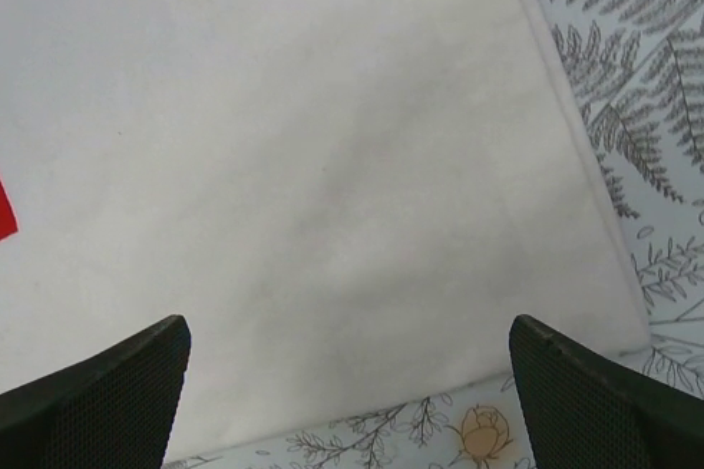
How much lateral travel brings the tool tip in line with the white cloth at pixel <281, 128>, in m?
Something like 0.024 meters left.

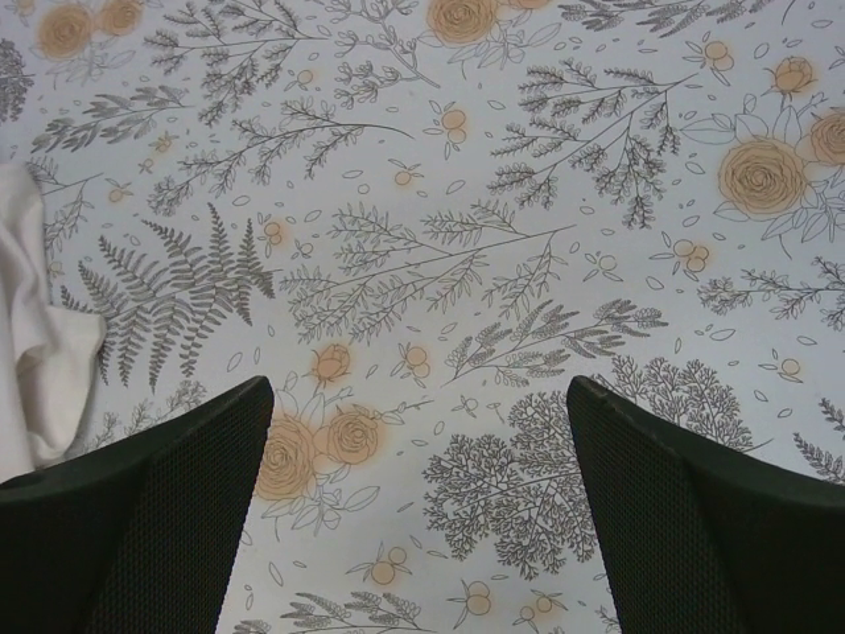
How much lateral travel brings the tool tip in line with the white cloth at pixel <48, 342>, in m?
Something like 0.218 meters left.

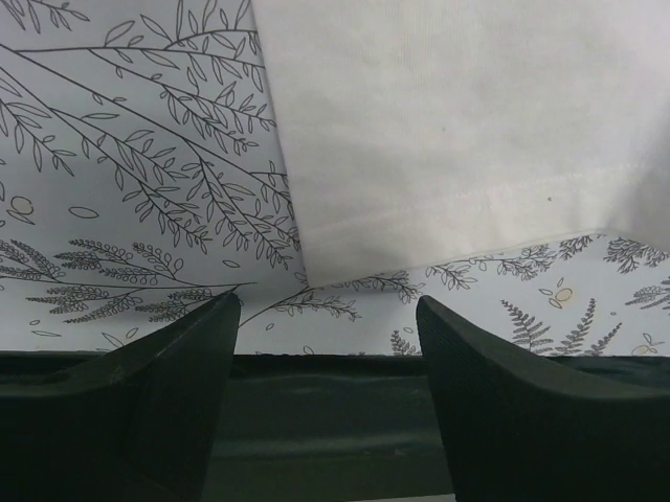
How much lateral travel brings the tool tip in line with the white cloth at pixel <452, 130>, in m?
Something like 0.039 meters right.

